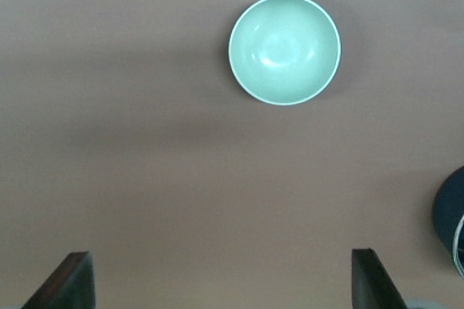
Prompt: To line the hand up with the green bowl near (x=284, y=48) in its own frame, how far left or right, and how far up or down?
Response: Right by 56 mm; up by 74 mm

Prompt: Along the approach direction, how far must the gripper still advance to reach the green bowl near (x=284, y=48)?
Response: 420 mm

